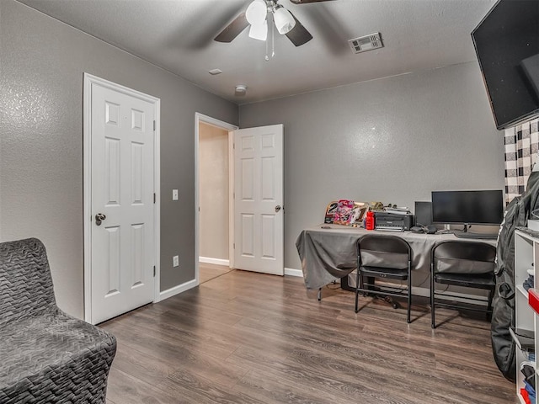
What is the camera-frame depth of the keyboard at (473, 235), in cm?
246.3
